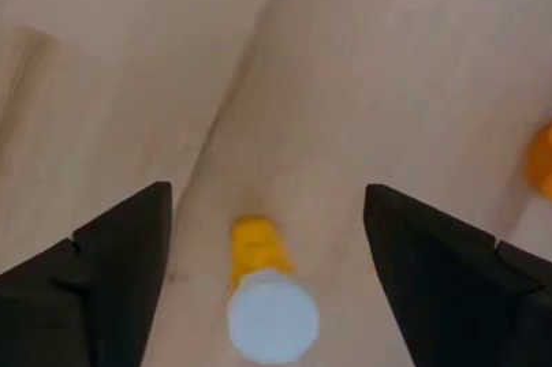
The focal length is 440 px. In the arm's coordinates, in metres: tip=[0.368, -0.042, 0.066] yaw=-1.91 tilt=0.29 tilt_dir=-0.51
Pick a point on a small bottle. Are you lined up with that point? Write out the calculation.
Small bottle: pixel (265, 289)
Spot straight below the gripper: (252, 165)
Gap right in the picture ≈ -0.001 m
Gap up in the picture ≈ -0.026 m
Picture right, in the arm's axes = (cos(yaw), sin(yaw)) = (cos(-1.91), sin(-1.91)) = (-0.333, -0.943)
Picture up, in the arm's axes = (-sin(yaw), cos(yaw)) = (0.943, -0.333)
Move = gap right * picture right + gap up * picture up = -0.001 * (-0.333, -0.943) + (-0.026) * (0.943, -0.333) = (-0.024, 0.010) m
Target = tip + move = (0.368, -0.042) + (-0.024, 0.010) = (0.344, -0.032) m
Distance to move = sqrt((-0.024)^2 + 0.010^2) = 0.026 m
Lined up (within 0.02 m)? 0.026 >= 0.02, so no
